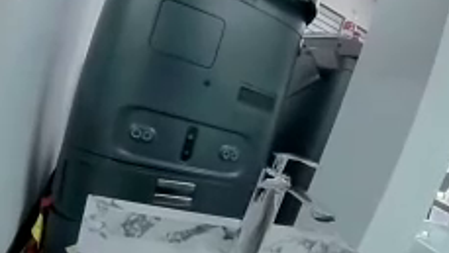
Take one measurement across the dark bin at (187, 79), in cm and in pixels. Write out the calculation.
Real size ~ 52.4 cm
Edges: (78, 81), (277, 129)
Size in the image = sqrt((277 - 78)**2 + (129 - 81)**2) = 205 px
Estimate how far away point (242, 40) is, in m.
0.694
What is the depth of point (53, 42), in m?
0.729
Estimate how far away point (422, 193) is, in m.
0.629
